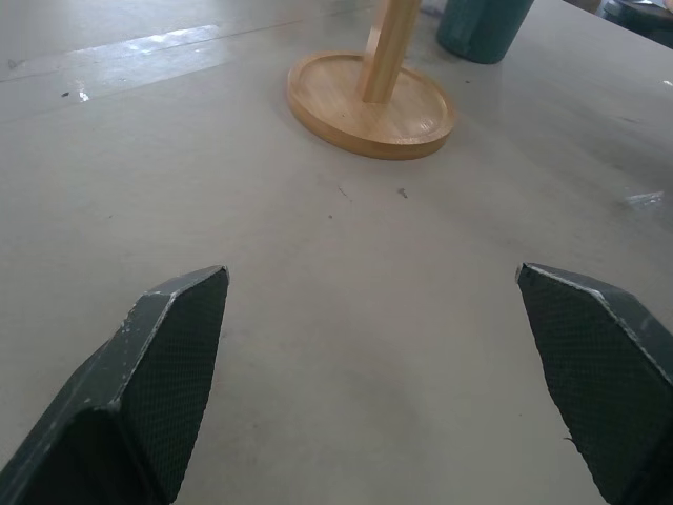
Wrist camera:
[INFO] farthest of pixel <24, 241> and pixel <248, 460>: Pixel <24, 241>.
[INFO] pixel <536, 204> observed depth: 25.3 cm.
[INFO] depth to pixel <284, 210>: 20.2 cm.
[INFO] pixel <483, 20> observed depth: 35.7 cm.
